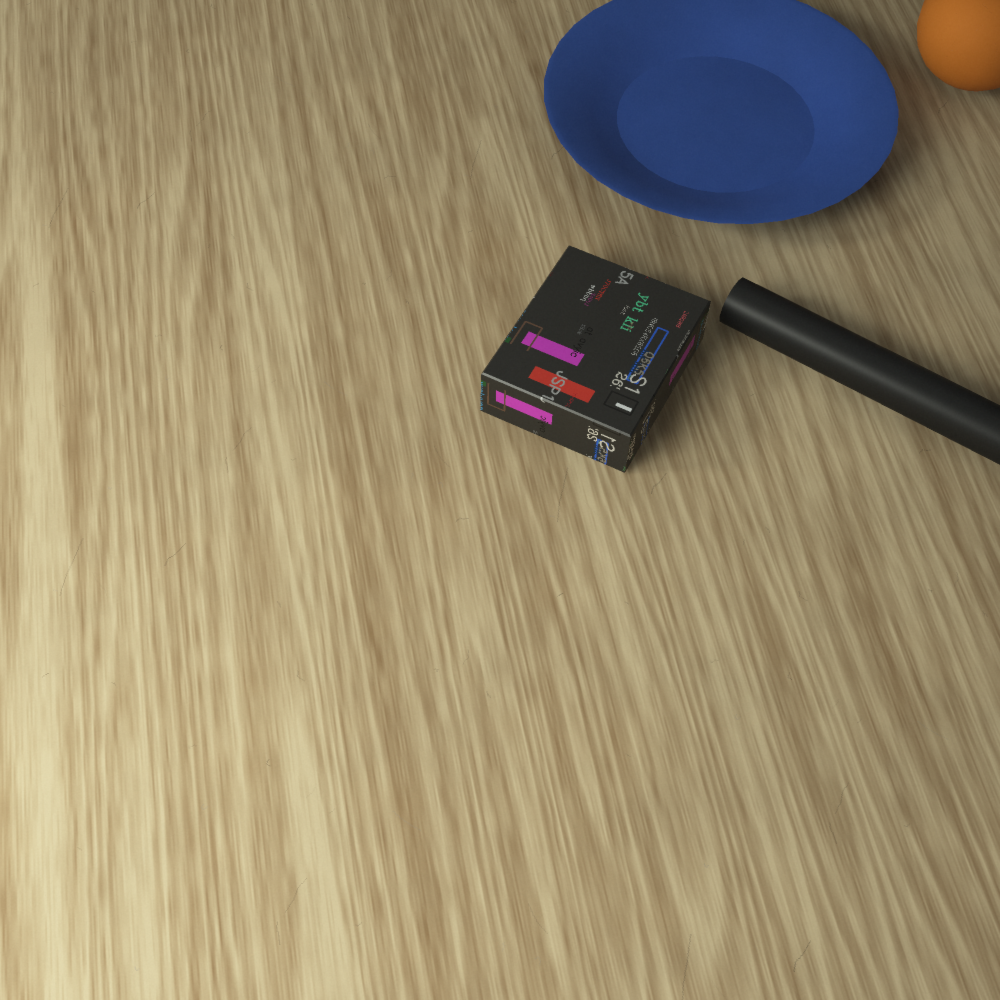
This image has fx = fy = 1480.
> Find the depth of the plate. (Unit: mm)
827 mm
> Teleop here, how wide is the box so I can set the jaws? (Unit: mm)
80 mm
